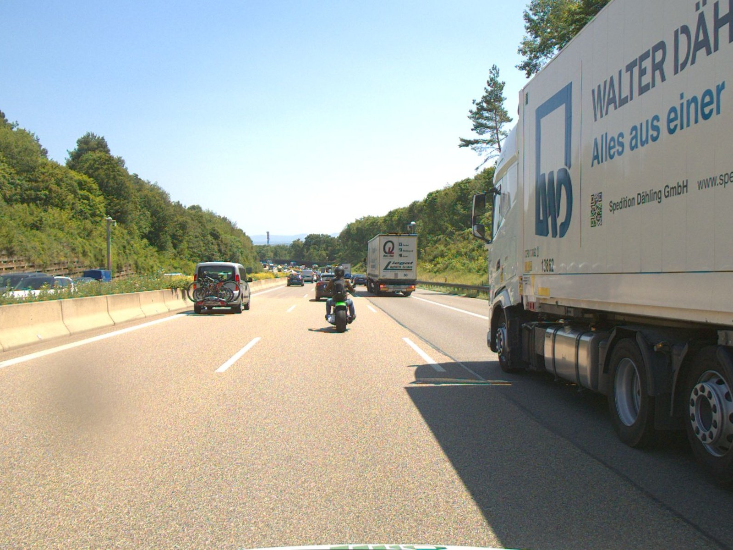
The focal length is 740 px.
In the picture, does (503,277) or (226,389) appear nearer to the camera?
(226,389)

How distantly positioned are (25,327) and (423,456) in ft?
37.7

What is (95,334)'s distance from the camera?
1745 centimetres

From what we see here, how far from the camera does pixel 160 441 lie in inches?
255

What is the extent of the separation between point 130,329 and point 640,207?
50.5 ft

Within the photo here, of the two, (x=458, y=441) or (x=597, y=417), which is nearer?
(x=458, y=441)

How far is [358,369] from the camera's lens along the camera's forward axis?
11566 millimetres

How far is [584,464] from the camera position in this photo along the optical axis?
590 centimetres

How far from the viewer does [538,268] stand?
964 cm

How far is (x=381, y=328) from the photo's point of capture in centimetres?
1976

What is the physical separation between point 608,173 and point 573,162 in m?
1.08

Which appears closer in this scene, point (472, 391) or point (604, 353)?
point (604, 353)

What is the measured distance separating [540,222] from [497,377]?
243cm

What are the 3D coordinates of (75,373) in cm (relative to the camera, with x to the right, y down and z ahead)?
(-425, 137, 1073)

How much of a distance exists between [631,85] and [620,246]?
140 cm

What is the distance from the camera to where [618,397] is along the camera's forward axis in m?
7.40

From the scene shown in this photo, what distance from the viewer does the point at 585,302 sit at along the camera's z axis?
810 cm

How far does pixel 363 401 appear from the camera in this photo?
28.2ft

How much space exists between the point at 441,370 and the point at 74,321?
10.3 m

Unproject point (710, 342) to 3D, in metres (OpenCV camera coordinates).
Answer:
(2.60, 0.48, 5.67)

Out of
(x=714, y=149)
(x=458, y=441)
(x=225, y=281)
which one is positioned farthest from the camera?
(x=225, y=281)

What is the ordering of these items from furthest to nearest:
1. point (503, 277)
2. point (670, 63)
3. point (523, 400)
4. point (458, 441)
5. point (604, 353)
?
point (503, 277), point (523, 400), point (604, 353), point (458, 441), point (670, 63)

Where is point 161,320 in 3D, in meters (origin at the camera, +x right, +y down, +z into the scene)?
(-6.26, 1.33, 22.46)
